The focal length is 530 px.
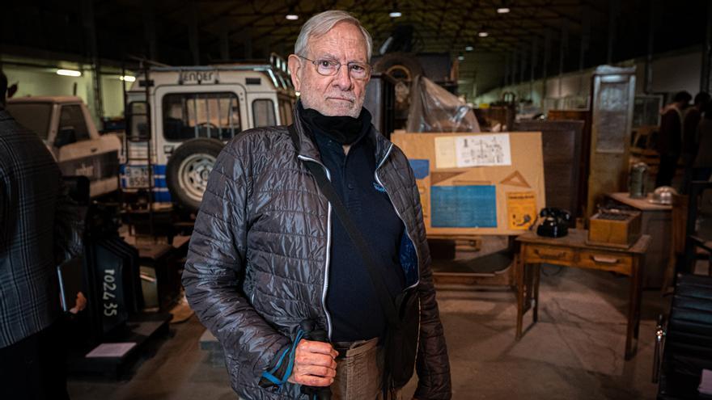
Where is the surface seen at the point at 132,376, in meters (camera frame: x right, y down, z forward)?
(-1.47, 1.16, 3.45)

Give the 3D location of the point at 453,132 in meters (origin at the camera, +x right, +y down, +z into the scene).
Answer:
(0.95, -0.66, 5.13)

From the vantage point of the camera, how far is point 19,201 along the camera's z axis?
76.1 inches

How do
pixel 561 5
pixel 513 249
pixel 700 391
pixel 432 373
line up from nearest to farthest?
pixel 432 373
pixel 700 391
pixel 513 249
pixel 561 5

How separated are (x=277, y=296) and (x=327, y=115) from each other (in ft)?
1.73

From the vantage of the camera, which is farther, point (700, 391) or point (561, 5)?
point (561, 5)

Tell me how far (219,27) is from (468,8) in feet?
32.0

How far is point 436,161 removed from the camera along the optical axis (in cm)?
461

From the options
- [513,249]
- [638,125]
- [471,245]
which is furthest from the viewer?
[638,125]

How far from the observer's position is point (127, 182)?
6.57 meters

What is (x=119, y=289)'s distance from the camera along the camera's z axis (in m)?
3.61

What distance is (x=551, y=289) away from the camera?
199 inches

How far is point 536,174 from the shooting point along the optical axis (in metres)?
4.50

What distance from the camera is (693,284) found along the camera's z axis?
2.61 meters

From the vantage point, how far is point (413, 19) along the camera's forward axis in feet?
85.6

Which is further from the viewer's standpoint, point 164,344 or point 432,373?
point 164,344

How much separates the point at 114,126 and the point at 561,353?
1015cm

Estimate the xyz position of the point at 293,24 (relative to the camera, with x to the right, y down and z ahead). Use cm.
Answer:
(-278, -778, 2330)

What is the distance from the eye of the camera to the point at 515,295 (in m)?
4.84

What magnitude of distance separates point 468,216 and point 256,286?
11.0 feet

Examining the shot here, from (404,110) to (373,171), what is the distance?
6206 millimetres

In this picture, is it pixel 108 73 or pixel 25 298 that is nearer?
pixel 25 298

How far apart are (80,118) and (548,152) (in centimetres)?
607
